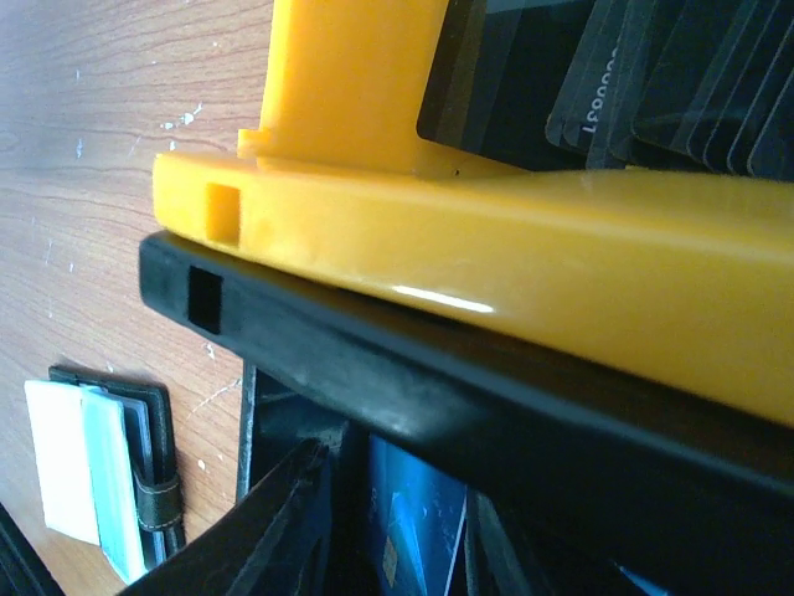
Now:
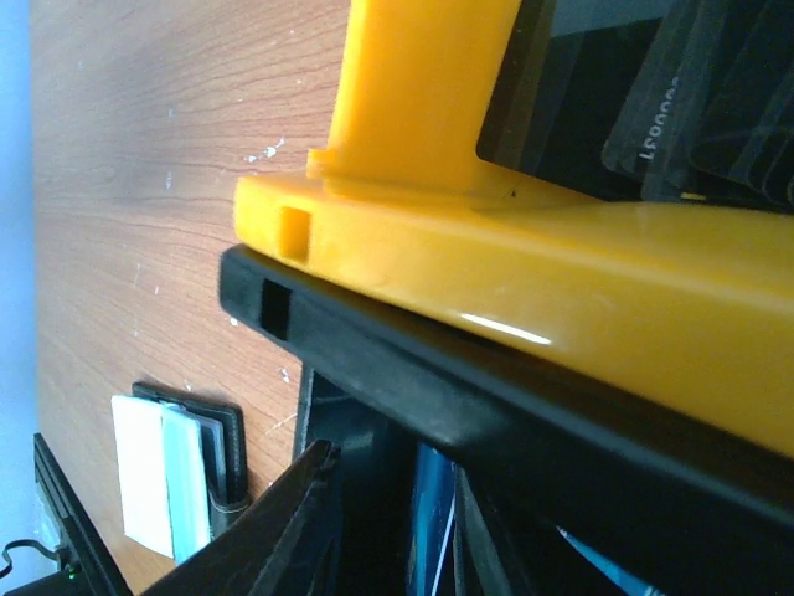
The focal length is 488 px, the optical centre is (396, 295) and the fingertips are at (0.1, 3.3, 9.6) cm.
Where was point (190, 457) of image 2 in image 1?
[113, 440]
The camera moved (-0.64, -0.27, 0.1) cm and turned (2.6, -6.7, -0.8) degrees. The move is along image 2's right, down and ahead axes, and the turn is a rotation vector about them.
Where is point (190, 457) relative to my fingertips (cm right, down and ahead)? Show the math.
Match in image 1: (113, 440)
Lens distortion: small, but the shift is too small to rely on once the turn is undone
Estimated depth ≈ 24.1 cm
Right of the camera ≈ -10.3 cm
Down from the camera ≈ 8.1 cm
From the fingertips = (right, down, depth) - fingertips = (-10.3, 8.1, 24.1) - (0.1, 3.3, 9.6) = (-10.4, 4.8, 14.5) cm
Would the fingertips close on that exact spot? no
